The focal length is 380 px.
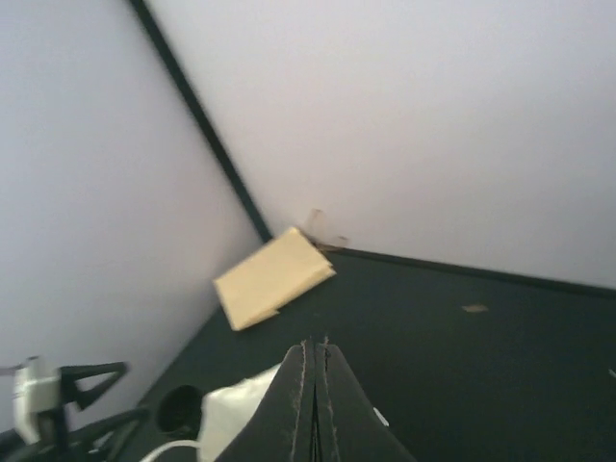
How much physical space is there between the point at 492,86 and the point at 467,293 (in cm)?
38.8

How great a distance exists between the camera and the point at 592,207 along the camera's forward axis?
1.887 feet

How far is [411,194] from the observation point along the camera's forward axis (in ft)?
2.48

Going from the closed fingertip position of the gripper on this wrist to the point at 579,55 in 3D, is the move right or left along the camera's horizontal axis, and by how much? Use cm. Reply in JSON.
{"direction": "right", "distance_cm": 33.7}

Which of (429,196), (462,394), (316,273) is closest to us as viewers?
(462,394)

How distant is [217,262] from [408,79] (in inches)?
26.97

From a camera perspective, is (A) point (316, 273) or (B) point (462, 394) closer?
(B) point (462, 394)

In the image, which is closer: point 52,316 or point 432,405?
point 432,405

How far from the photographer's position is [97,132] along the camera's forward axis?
77.0 cm

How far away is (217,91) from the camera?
0.86 meters

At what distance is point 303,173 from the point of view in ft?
2.93

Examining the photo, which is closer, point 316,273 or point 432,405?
point 432,405

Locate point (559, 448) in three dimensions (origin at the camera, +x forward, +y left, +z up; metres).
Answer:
(0.497, -0.341, -0.288)

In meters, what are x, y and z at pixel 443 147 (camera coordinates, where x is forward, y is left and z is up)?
(0.646, -0.239, 0.145)

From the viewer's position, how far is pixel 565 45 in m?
0.46

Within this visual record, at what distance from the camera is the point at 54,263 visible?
28.84 inches

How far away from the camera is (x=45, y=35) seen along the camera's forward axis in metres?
0.68

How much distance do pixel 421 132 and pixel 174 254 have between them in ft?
2.10

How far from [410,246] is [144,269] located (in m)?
0.62

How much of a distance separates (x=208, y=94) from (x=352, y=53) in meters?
0.41

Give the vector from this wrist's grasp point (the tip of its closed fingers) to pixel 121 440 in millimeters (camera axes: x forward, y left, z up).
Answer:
(321, 207, -199)

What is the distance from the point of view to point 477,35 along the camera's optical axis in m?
0.50

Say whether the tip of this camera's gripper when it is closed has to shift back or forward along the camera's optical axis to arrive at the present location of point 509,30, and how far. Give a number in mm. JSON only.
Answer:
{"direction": "forward", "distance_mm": 384}

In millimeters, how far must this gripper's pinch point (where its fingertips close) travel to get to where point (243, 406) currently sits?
376

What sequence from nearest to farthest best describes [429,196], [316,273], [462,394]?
[462,394] < [429,196] < [316,273]

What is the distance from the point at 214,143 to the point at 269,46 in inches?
13.51

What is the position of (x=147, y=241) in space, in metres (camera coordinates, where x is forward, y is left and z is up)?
(0.879, 0.366, -0.021)
